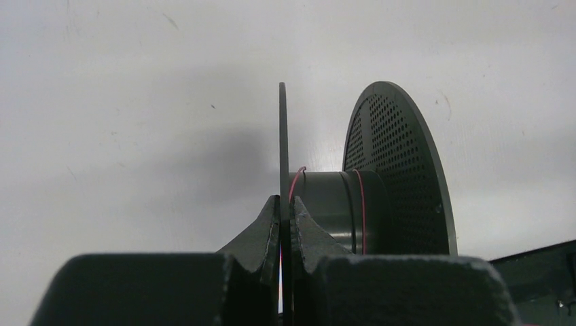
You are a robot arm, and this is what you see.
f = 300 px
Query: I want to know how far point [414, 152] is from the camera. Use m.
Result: 0.146 m
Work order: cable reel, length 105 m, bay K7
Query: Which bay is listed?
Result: bay K7
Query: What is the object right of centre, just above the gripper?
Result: a dark spool
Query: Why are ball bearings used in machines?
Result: They reduce friction between moving parts.
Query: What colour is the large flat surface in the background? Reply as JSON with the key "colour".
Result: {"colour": "white"}
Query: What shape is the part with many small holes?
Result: It is a round, flat disc.
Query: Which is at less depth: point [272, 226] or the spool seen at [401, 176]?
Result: point [272, 226]
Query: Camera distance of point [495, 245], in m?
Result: 0.414 m
